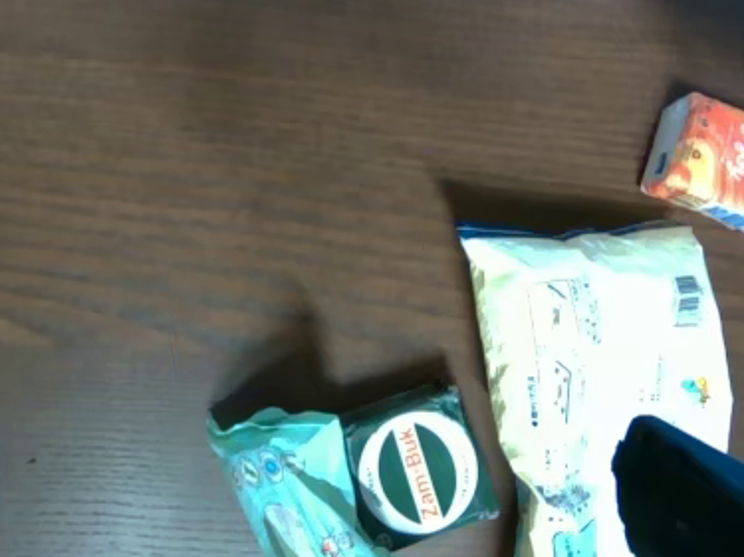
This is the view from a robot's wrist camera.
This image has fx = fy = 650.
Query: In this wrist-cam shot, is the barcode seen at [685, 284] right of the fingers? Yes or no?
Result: Yes
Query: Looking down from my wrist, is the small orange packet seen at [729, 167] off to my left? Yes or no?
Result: No
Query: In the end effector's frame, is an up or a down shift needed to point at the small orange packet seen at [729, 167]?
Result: down
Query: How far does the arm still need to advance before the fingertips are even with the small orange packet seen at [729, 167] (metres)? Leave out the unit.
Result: 0.228
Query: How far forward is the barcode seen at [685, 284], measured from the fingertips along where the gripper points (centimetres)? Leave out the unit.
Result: 18.2
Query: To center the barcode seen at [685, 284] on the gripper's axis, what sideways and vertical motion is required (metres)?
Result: right by 0.177 / down by 0.081
